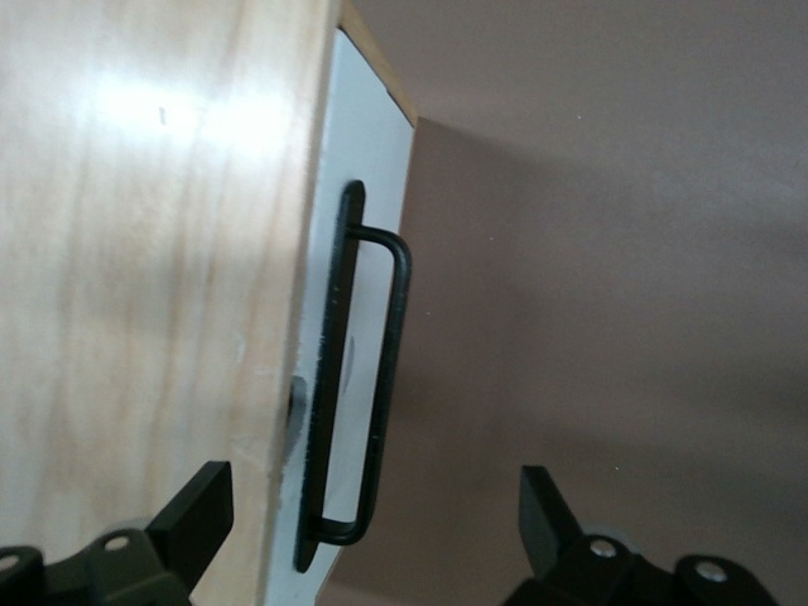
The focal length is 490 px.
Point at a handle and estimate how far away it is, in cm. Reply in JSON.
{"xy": [316, 529], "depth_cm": 24.7}
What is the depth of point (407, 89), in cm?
37.7
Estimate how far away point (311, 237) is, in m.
0.20
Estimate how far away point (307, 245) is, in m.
0.19
